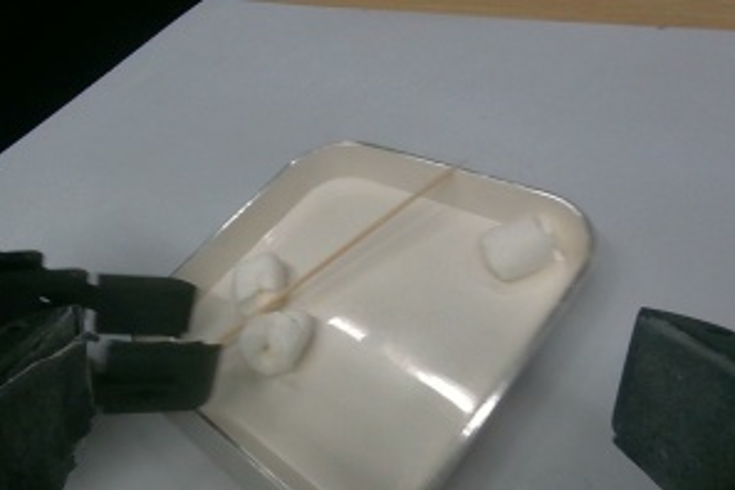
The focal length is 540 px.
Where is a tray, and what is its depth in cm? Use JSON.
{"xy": [352, 426], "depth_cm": 19.4}
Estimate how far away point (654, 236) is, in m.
0.20
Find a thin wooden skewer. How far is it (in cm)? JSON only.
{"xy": [436, 179], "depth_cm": 24.1}
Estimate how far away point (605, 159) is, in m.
0.23
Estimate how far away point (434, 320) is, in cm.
21.0
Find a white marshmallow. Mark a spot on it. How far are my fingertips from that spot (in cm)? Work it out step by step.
Where the fingertips would meet: pixel (338, 338), depth ≈ 11.2 cm
White marshmallow: pixel (275, 332), depth ≈ 21.7 cm
Forward = object depth − fingertip depth = 21.7 − 11.2 = 10.5 cm
Right of the fingertips ≈ -1.7 cm
Down from the fingertips ≈ 0.6 cm
Straight-line distance = √(forward² + right² + down²) = √(10.5² + (-1.7)² + 0.6²) = 10.7 cm
